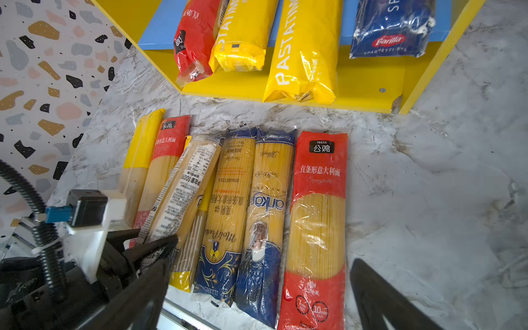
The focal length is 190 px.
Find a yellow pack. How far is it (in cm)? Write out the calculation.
Pixel: (303, 72)
Edges: (274, 48), (337, 53)
Size in the image = √((337 - 274)² + (53 - 48)²) = 63 px
Physical size ≈ 7.0 cm
Distance from the camera = focal length × physical size / size in the image = 190 × 7.0 / 63 = 21.1 cm
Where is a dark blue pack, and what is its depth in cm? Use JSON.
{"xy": [395, 24], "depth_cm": 16.9}
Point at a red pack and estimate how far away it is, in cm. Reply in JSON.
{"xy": [195, 38], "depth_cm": 25.6}
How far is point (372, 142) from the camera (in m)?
0.316
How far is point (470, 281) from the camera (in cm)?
22.9
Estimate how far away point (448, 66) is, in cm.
31.8
